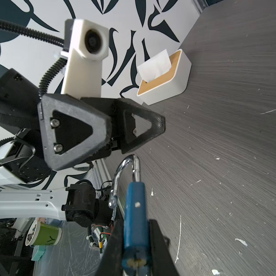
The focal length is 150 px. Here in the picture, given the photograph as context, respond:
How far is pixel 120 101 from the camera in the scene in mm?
193

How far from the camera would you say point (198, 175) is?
0.329 meters

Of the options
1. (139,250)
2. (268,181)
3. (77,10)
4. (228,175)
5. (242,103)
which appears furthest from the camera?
(77,10)

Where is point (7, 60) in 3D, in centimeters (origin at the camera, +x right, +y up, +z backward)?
(-41.1, 23.0, -48.5)

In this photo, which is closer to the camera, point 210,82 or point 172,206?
point 172,206

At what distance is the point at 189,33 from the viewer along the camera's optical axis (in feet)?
2.022

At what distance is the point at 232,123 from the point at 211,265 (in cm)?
24.3

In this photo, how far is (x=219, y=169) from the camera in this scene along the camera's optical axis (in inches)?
11.87

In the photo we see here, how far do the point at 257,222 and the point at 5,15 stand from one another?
754 millimetres

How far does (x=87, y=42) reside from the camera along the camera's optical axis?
0.160 m

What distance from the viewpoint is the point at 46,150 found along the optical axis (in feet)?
0.459

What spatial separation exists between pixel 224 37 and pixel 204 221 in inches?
18.67

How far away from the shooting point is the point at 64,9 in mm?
500

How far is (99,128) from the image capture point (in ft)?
0.342

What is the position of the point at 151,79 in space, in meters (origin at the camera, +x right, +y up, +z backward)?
(0.048, 0.196, -0.555)

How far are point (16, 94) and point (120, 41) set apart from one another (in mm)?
516

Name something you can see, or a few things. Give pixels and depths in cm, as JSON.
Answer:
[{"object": "blue padlock", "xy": [134, 215], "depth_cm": 7.8}]

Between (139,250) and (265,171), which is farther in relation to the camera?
(265,171)
